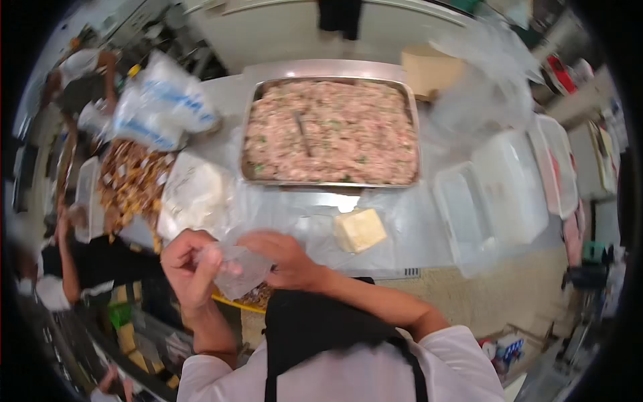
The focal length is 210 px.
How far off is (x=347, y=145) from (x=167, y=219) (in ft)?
1.819

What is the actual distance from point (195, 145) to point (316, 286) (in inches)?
28.76

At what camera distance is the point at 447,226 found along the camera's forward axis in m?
0.512

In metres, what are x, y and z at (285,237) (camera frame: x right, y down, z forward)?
(-0.051, 0.052, 0.288)

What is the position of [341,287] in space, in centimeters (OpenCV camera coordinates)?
(3.3, 13.8, 30.7)

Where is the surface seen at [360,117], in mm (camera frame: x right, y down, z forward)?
(105, -221, 507)

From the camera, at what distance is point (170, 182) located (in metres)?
0.504

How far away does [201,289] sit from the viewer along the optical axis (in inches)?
6.84

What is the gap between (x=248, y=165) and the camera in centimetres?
53.4

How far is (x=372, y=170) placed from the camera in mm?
468

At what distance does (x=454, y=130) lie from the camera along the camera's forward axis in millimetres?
528

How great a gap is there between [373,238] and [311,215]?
175mm

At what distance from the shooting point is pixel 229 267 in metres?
0.209

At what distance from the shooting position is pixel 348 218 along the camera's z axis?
1.561 ft

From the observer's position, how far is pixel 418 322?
27.7cm
